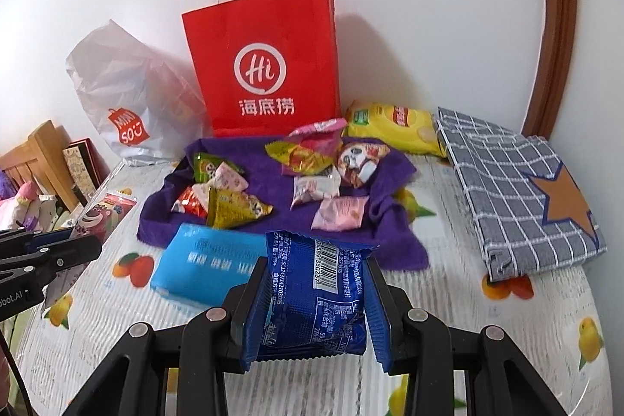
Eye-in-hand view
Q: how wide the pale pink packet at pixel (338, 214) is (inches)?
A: 1.6 in
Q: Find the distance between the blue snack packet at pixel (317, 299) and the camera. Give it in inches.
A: 4.0 in
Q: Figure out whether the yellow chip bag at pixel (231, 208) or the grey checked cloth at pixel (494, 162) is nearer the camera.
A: The yellow chip bag
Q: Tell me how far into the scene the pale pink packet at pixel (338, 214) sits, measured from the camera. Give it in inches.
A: 12.5 in
